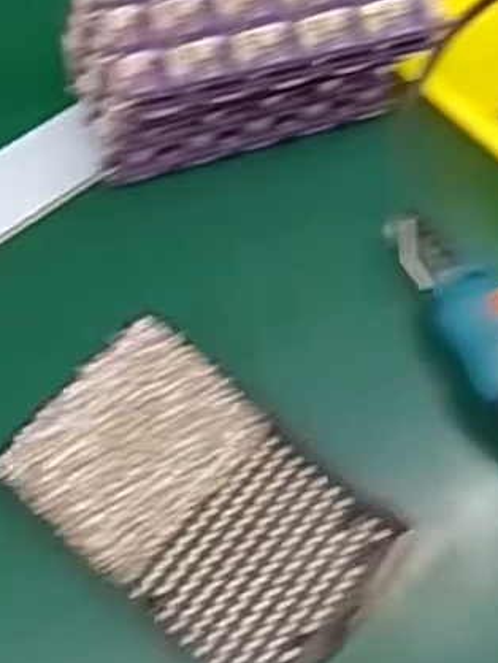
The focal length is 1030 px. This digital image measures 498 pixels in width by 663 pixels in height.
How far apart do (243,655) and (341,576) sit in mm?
45

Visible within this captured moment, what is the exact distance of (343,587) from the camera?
0.387m

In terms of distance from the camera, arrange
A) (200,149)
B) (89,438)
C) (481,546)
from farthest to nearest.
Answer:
1. (481,546)
2. (200,149)
3. (89,438)

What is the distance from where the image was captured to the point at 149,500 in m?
0.390

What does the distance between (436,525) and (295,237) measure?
16.3cm

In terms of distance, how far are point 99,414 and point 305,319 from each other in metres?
0.177

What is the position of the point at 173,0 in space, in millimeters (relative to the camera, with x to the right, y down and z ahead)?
(-33, -143, 431)

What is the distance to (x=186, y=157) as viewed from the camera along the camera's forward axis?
47.4cm

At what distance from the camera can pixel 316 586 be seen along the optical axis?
0.388m

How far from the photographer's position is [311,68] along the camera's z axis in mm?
434

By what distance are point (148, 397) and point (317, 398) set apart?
0.552 feet

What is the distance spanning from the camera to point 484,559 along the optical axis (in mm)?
525

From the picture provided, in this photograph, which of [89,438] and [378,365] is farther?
[378,365]

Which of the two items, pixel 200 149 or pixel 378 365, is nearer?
pixel 200 149

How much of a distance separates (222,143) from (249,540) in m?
0.183

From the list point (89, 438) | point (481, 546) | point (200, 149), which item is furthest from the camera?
point (481, 546)

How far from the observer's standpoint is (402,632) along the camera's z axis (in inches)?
20.83

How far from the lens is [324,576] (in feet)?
1.278

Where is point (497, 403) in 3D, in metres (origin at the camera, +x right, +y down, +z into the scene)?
(0.097, 0.028, 0.407)

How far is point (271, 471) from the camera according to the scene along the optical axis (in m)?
0.404

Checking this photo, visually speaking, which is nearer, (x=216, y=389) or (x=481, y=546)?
(x=216, y=389)

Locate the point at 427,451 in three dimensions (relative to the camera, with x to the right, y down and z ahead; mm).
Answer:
(92, 61, 543)

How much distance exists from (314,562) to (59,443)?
104mm
